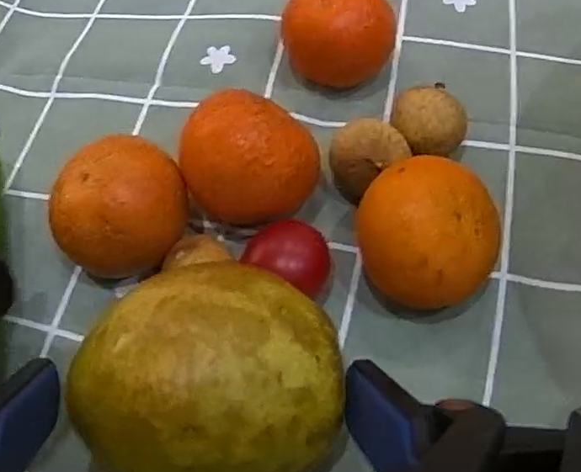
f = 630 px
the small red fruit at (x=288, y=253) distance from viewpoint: 181 millimetres.
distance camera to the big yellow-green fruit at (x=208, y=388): 116 millimetres.
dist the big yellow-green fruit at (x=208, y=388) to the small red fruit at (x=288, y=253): 71 millimetres.
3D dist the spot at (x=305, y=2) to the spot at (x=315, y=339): 135 millimetres.
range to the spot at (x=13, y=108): 248 millimetres.
